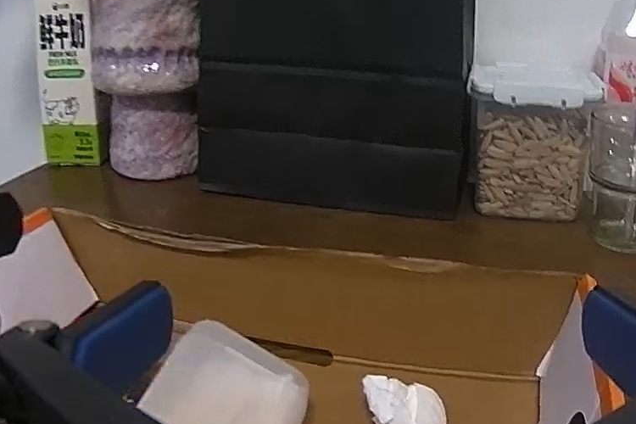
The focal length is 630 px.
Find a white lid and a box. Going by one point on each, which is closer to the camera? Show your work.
White lid: pixel (512, 82), depth ≈ 52.3 cm
Box: pixel (74, 113), depth ≈ 65.2 cm
Depths: 52.3 < 65.2
Answer: white lid
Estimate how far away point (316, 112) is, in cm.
56.9
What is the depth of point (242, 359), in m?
0.260
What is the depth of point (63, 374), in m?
0.073
